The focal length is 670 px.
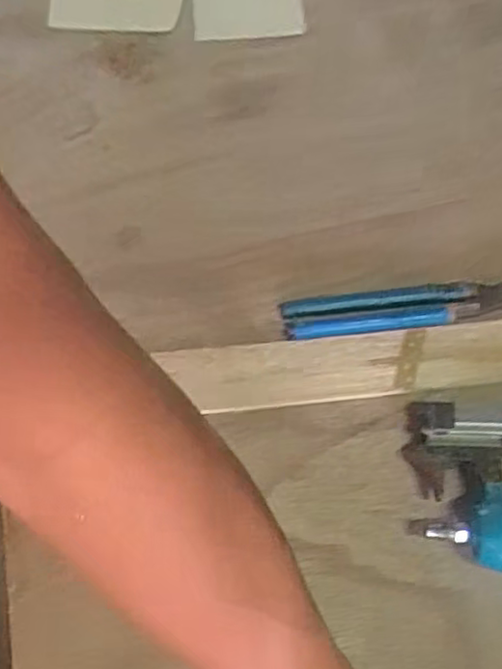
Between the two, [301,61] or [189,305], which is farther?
[301,61]

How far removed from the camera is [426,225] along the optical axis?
0.62 metres

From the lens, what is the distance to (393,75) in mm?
715

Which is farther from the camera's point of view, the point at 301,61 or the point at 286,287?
the point at 301,61

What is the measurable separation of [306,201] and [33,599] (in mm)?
416

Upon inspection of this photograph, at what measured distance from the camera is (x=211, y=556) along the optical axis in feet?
0.83

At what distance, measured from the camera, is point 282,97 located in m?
0.72

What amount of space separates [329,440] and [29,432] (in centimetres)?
33.0

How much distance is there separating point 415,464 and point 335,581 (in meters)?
0.10

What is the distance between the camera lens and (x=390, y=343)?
54.8cm

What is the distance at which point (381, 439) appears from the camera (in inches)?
19.95

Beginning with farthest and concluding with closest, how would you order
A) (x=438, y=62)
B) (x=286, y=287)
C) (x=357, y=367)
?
(x=438, y=62) > (x=286, y=287) > (x=357, y=367)

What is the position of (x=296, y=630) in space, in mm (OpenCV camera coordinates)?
(20, 132, 284)

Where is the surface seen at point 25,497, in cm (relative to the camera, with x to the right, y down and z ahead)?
(-7.9, 5.8, 23.7)

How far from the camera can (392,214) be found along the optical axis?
63.7cm

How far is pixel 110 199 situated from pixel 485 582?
0.46 m

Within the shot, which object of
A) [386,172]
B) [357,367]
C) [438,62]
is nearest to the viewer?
[357,367]

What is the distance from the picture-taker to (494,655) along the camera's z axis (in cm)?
41.4

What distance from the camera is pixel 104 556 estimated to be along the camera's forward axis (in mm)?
253

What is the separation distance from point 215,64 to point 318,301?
12.79 inches

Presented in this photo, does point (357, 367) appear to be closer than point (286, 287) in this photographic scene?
Yes

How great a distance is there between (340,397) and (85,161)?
343 mm

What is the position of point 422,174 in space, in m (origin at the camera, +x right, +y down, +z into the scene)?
(0.164, -0.150, 0.657)
